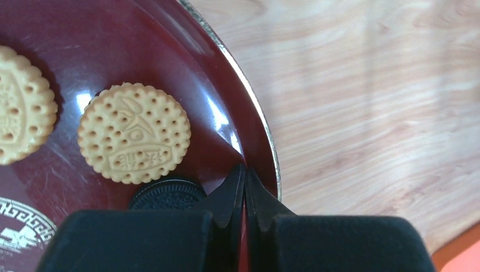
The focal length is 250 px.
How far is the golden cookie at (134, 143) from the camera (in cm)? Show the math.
Real span ≈ 4.7 cm
Opposite edges: (134, 84), (134, 183)
Span in pixels = 183 - 84 = 99 px
Depth = focal length × real span / span in pixels = 250 × 4.7 / 99 = 11.9 cm
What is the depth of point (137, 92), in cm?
10.7
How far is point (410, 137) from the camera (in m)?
0.206
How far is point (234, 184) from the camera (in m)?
0.107
